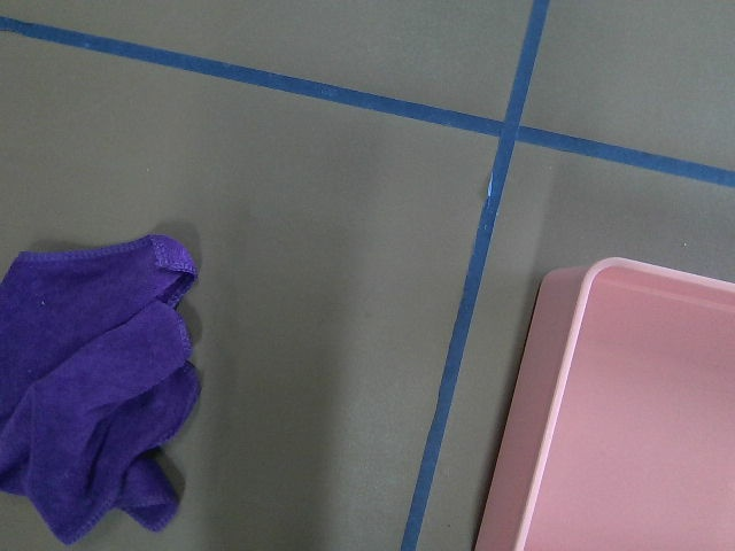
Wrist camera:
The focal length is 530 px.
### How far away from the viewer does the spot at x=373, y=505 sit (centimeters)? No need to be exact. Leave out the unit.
36

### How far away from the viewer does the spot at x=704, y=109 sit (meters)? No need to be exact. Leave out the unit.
0.34

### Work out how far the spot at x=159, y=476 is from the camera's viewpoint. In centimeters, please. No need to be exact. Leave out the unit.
36

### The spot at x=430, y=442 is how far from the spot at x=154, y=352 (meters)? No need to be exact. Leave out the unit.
0.19

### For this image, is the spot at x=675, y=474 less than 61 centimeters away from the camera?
yep

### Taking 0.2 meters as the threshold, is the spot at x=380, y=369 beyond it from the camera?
yep

